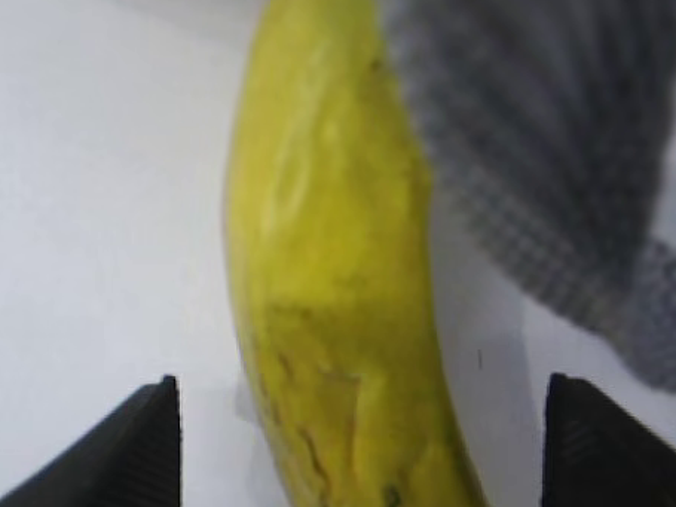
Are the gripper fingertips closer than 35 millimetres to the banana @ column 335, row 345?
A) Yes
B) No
A
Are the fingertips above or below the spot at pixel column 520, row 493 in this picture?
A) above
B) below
A
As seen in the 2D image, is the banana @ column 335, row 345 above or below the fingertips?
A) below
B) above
B
